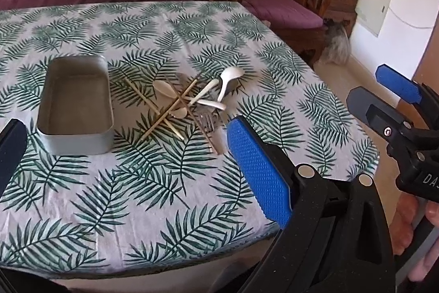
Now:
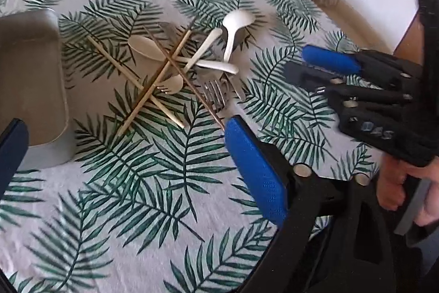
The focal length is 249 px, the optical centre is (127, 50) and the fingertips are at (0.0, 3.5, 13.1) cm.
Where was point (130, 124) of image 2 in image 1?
[149, 134]
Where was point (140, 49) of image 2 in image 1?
[160, 89]
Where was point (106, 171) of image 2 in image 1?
[131, 160]
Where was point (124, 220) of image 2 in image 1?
[139, 189]
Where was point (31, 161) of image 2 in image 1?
[81, 149]
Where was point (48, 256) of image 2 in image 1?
[86, 209]
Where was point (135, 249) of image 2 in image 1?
[144, 207]
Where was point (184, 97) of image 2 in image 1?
[186, 122]
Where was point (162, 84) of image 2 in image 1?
[172, 112]
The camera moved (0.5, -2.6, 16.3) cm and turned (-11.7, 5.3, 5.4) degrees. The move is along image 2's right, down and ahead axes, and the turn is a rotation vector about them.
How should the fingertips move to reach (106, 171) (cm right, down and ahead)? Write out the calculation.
Match in image 1: (131, 160)
Lens distortion: large, but it mostly cancels out here
With the camera's turn undone = (131, 160) rotated by (11.7, -5.3, -5.4) degrees = (116, 104)
Disparity in y = 104 - 171 = -67 px
Pixels from centre = 104 - 50 = 54 px
Depth = (focal length · move down - pixels from centre · move ahead) / disparity = (249 · (-2.6) - 54 · 16.3) / (-67) = (-647.4 - 880.2) / (-67) = -1527.6 / (-67) = 22.8 cm
Right of the camera ≈ -2.0 cm
Down from the camera ≈ 12.2 cm
Offset = (right, down, depth) - fingertips = (-2.0, 12.2, 22.8) - (0.0, 3.5, 13.1) = (-2.0, 8.7, 9.7) cm
Would the fingertips close on that exact spot? no
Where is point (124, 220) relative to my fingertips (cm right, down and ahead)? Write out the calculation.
Match in image 1: (139, 189)
Lens distortion: too large to triangulate
Depth ≈ 19.1 cm
Right of the camera ≈ -0.2 cm
Down from the camera ≈ 15.8 cm
Offset = (right, down, depth) - fingertips = (-0.2, 15.8, 19.1) - (0.0, 3.5, 13.1) = (-0.2, 12.3, 6.0) cm
Would the fingertips close on that exact spot? no
